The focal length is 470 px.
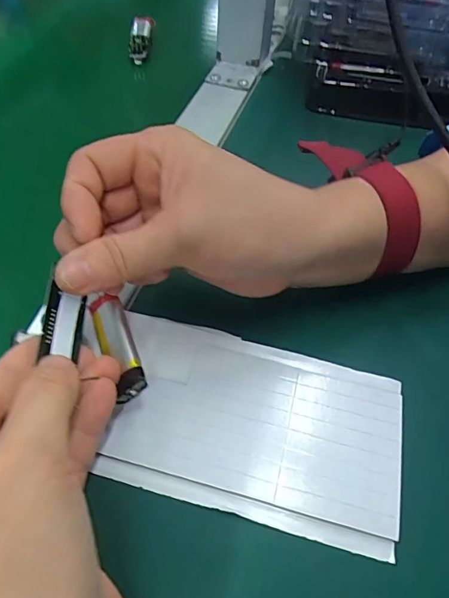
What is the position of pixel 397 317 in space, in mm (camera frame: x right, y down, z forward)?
(93, 10, 249)

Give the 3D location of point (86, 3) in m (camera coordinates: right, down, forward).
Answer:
(-0.417, -0.898, 1.415)

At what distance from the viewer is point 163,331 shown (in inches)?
9.28

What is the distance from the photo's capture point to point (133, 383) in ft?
0.631

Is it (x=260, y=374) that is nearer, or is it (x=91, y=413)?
(x=91, y=413)

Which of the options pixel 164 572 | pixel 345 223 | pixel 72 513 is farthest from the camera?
pixel 345 223

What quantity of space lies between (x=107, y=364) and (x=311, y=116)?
0.287 meters

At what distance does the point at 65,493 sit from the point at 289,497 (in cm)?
9.6

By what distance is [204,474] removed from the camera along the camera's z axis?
0.191 metres

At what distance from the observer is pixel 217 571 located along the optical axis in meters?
0.172

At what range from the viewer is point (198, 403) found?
0.211 m

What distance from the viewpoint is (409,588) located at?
0.173 meters

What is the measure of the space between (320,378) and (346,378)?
0.043ft

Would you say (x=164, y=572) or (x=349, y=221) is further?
(x=349, y=221)

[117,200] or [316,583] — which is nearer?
[316,583]

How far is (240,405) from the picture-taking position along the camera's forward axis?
0.690 feet

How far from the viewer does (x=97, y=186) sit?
19.5 centimetres

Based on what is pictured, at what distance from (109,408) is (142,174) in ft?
0.323

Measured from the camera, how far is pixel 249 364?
225 mm

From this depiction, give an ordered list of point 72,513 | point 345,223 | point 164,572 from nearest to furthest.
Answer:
point 72,513, point 164,572, point 345,223

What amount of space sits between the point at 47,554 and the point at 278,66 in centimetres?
42.9

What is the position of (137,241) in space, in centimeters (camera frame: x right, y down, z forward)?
(-3.4, -2.2, 18.1)

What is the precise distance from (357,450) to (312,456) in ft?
0.067
